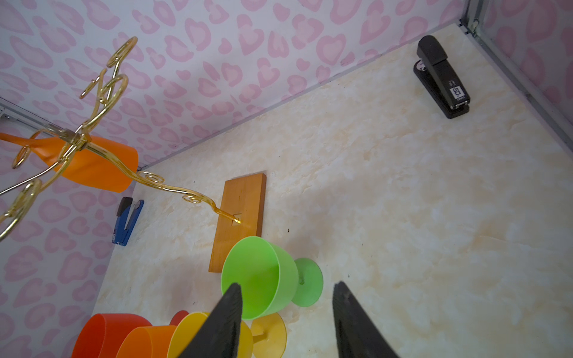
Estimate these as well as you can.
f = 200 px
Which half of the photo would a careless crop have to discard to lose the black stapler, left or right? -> right
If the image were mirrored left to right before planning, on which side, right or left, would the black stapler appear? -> left
